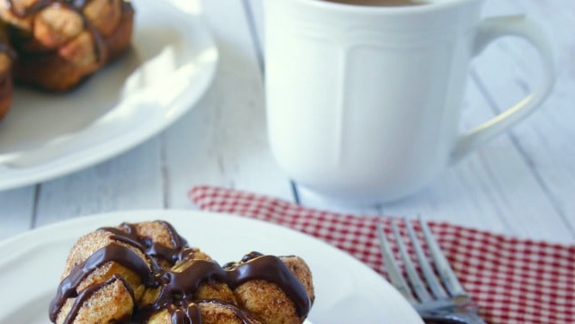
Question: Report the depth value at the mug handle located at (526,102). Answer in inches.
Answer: Roughly 22.1 inches.

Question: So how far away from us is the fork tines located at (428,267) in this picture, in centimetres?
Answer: I'd estimate 51.5 centimetres.

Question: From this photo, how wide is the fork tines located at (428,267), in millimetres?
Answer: roughly 23 millimetres

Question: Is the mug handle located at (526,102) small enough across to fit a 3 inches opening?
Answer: Yes.

